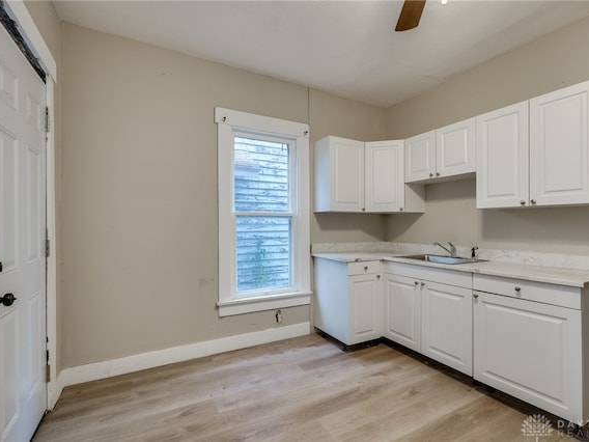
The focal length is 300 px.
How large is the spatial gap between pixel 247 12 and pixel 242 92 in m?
0.89

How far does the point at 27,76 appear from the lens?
173 cm

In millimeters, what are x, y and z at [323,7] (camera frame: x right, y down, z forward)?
(207, -1523, 2117)

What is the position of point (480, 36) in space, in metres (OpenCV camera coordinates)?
(1.53, -1.51, 2.39)

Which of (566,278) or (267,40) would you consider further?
(267,40)

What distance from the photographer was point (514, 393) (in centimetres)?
195

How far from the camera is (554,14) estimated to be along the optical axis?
2116mm

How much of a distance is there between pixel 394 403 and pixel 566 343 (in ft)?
3.68

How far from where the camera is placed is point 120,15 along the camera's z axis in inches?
90.1

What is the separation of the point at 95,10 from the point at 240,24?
104 centimetres

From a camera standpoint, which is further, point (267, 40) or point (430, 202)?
point (430, 202)

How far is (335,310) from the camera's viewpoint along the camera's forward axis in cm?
306

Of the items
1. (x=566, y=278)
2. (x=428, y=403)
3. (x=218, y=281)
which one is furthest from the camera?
(x=218, y=281)

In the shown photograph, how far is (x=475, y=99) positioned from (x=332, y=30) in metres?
1.60

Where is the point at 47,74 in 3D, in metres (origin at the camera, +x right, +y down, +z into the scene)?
(-1.63, -0.97, 2.02)

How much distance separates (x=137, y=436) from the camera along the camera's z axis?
5.86 ft

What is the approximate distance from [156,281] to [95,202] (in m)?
0.81

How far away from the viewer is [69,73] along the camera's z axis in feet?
7.81

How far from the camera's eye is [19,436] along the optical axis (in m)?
1.59

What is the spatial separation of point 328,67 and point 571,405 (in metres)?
3.17

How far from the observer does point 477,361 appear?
2.17 meters

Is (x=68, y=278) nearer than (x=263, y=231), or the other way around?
(x=68, y=278)

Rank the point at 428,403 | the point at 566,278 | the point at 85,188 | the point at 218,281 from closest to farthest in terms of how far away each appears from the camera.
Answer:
the point at 566,278 → the point at 428,403 → the point at 85,188 → the point at 218,281
